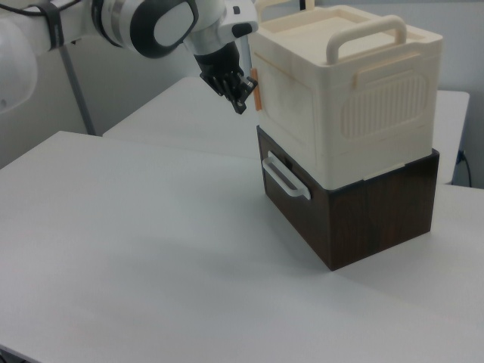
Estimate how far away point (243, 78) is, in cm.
81.7
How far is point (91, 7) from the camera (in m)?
0.679
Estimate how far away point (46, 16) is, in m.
0.636
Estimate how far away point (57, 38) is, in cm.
66.0
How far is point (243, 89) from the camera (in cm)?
82.7
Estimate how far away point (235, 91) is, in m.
0.858
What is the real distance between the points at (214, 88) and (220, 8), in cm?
19.4
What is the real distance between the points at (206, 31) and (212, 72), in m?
0.090
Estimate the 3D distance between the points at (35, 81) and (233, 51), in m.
0.340
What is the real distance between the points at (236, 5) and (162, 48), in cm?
17.2
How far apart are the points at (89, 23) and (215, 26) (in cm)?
18.9
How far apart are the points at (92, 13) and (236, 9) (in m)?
0.223
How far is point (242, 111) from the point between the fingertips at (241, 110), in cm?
1.6
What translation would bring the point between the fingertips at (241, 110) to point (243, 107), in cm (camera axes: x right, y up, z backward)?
0.4, 0.4, 2.1
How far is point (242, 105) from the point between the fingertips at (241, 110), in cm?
2.7
